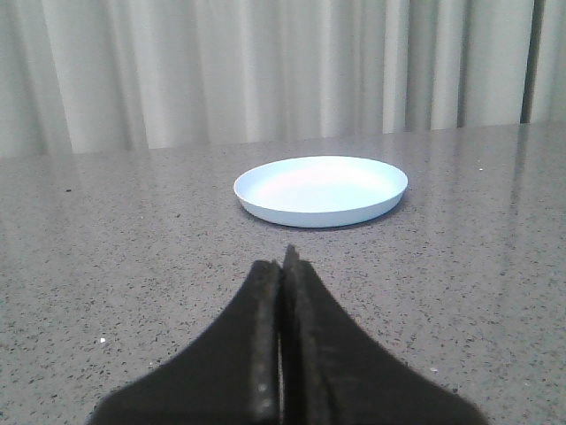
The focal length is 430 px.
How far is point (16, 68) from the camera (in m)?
0.714
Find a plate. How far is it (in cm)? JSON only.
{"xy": [309, 190], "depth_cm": 50.0}
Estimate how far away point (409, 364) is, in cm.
23.1
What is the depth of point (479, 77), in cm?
75.9
